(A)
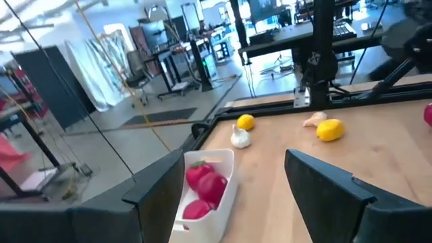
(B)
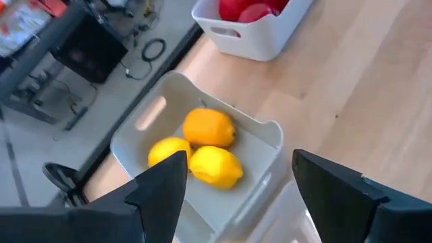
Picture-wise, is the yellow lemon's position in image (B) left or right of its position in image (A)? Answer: Left.
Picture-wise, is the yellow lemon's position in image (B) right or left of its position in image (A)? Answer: Left.
